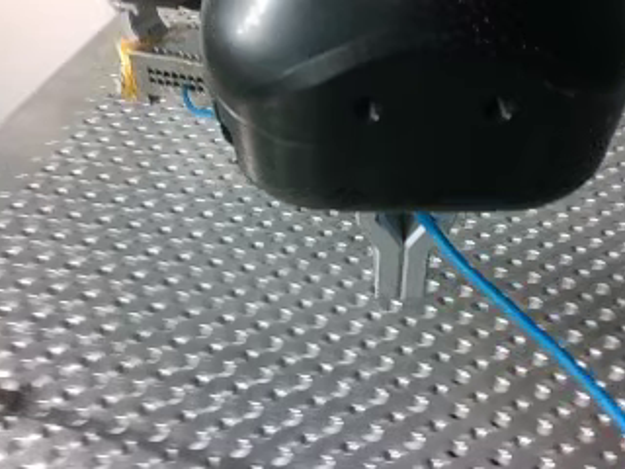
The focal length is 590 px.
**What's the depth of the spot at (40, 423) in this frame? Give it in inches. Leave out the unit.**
11.5

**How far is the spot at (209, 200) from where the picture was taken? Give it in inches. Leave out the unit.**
16.0

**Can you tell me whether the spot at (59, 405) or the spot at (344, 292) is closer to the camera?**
spot at (59, 405)

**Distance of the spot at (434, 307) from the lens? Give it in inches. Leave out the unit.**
13.3

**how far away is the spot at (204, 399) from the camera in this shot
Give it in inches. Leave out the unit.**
11.7

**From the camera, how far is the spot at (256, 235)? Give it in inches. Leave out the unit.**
15.1

